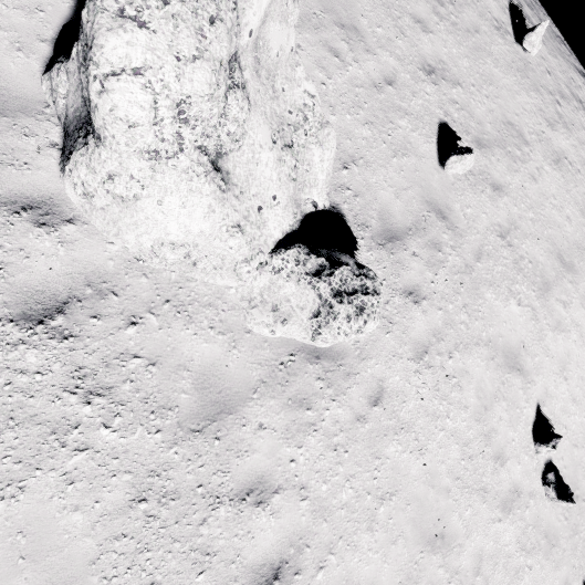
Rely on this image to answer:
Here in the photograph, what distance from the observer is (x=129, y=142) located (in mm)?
3108

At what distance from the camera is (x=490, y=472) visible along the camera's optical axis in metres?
7.37

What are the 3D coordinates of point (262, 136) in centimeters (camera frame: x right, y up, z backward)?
(-37, 187, -429)

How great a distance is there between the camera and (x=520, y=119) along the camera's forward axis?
10.1 metres

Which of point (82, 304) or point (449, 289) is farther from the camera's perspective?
point (449, 289)

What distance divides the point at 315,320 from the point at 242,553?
301 cm

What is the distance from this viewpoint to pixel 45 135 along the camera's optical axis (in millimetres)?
3765

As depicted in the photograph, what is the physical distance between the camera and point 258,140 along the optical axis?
14.0 ft

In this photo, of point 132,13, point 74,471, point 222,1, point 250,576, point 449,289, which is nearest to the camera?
point 132,13

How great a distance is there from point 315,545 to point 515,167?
9.92 metres

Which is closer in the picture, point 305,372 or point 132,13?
point 132,13

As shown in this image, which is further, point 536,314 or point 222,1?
point 536,314

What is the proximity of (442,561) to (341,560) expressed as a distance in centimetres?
244

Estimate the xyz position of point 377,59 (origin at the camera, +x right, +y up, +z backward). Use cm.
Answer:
(164, 455, -717)

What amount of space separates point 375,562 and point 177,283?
5.06 metres

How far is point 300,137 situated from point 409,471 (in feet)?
18.3

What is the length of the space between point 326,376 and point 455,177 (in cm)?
554

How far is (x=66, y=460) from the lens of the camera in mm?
3308

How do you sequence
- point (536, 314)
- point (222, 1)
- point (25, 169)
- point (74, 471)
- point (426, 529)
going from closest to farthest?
point (222, 1), point (74, 471), point (25, 169), point (426, 529), point (536, 314)

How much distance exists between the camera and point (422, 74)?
26.0 ft

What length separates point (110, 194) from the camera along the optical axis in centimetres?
354

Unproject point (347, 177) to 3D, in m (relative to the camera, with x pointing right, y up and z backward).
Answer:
(0.93, 1.97, -6.23)

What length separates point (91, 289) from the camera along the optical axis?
12.3ft
